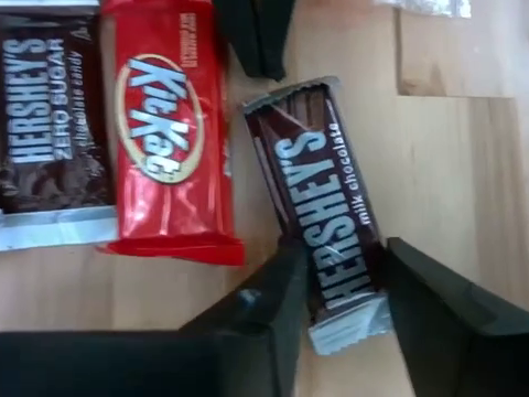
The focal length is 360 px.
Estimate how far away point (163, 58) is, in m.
0.084
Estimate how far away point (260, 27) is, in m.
0.088
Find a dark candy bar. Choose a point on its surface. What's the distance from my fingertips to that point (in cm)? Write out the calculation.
Where the fingertips would meet: at (353, 258), depth ≈ 10.9 cm
Dark candy bar: at (295, 127), depth ≈ 8.8 cm
Ahead = object depth - fingertip depth = 8.8 - 10.9 = -2.1 cm
Right of the fingertips ≈ -1.6 cm
Down from the fingertips ≈ -3.5 cm
Distance = √(ahead² + right² + down²) = √((-2.1)² + (-1.6)² + (-3.5)²) = 4.4 cm
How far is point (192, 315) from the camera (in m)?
0.087
